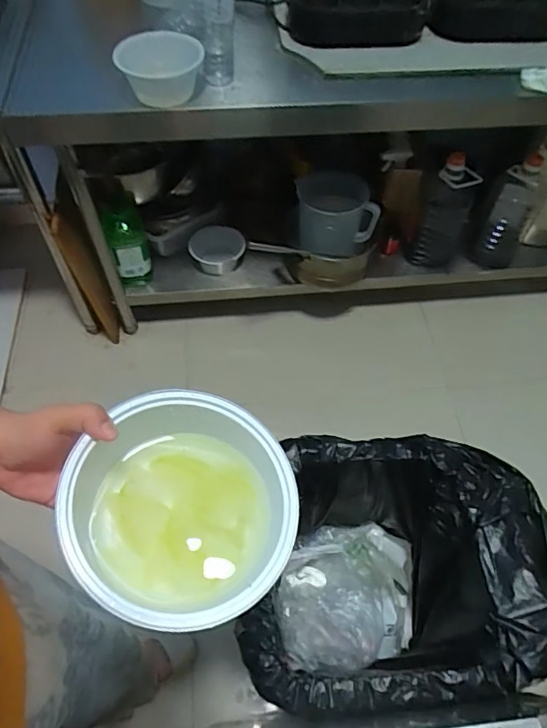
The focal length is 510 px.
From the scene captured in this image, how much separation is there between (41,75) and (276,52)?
0.516 meters

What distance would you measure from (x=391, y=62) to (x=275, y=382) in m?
0.981

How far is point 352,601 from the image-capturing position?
2.967 ft

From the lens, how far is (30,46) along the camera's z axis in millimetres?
1167

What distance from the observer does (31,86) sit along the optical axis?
3.638 feet

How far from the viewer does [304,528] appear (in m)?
1.085

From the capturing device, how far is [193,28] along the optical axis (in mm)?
1160

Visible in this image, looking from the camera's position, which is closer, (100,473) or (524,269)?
(100,473)

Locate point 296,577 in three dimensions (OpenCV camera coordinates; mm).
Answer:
(44, 409, 988)

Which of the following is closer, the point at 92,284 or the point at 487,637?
the point at 487,637

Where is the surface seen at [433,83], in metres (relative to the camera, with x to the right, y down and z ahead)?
(0.335, -0.589, 1.081)

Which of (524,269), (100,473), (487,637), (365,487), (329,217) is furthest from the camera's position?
(524,269)

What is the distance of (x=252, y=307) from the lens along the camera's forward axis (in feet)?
5.433

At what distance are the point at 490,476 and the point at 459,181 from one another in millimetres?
860

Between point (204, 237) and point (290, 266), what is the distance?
28.0cm

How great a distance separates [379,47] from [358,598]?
3.727 ft

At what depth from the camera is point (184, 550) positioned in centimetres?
44.3

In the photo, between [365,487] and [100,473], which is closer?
[100,473]

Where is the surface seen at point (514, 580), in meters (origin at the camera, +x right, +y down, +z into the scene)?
(0.367, 0.329, 0.784)

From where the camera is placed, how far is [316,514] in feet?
3.284

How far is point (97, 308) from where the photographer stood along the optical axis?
1511 millimetres

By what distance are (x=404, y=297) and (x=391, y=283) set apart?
19.6cm

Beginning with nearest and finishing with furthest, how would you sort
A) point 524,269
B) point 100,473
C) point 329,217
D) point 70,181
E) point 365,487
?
point 100,473 < point 365,487 < point 70,181 < point 329,217 < point 524,269
